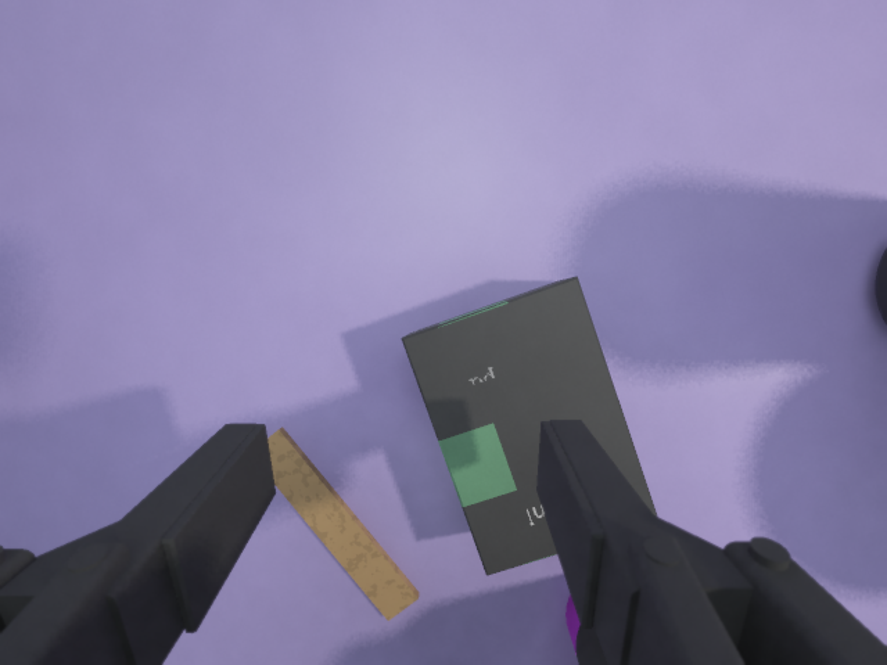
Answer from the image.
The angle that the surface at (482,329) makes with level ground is 0°.
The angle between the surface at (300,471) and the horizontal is 0°.
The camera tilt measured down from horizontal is 85°.
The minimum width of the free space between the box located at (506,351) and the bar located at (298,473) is 36 millimeters.
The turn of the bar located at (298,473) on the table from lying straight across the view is 51°.
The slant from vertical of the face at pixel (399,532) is 90°.
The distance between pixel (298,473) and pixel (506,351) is 95 millimeters.
